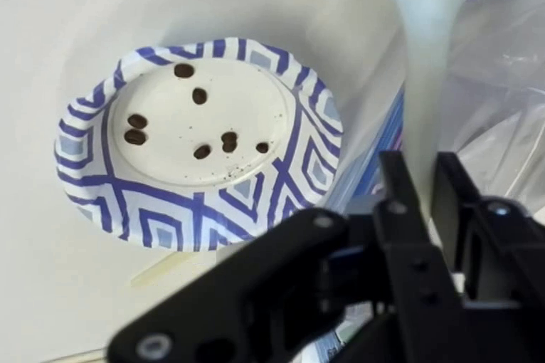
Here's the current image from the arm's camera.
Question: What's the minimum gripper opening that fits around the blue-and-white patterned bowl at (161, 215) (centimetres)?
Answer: Around 14.6 centimeters.

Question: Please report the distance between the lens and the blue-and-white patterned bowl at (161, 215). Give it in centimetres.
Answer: Around 32.1 centimeters.

